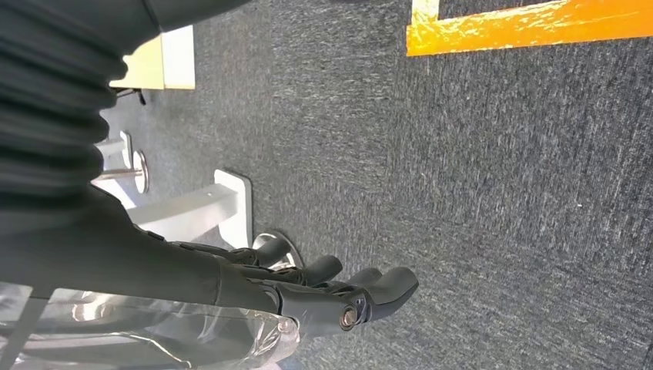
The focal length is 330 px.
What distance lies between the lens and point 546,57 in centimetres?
50.4

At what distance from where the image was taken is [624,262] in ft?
1.562

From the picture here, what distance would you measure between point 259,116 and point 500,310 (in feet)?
2.950

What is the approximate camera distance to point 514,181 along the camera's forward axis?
1.869ft

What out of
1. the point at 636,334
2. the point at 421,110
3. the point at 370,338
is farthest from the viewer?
the point at 370,338

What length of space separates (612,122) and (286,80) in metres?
0.786

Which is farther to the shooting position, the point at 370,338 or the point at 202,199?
the point at 202,199

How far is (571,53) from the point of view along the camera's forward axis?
0.480 m

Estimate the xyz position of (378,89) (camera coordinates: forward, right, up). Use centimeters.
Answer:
(75.5, 12.1, 22.7)

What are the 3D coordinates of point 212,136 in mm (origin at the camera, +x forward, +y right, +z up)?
(1442, -490, 232)

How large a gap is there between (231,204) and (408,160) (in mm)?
809

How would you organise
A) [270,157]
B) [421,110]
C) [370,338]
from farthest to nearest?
[270,157]
[370,338]
[421,110]

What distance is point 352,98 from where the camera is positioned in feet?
2.686

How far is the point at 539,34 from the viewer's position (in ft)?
1.670

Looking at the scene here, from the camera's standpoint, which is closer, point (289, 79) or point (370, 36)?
point (370, 36)

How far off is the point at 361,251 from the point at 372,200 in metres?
0.152

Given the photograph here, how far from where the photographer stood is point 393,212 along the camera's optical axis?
77.9 cm

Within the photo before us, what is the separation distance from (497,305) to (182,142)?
1.601 m

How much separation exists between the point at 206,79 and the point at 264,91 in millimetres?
458

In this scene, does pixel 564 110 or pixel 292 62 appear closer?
pixel 564 110

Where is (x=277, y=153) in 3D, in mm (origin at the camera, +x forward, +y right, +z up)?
(1098, -158, 118)

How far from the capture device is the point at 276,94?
105.2 cm

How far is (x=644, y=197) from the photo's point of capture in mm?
449
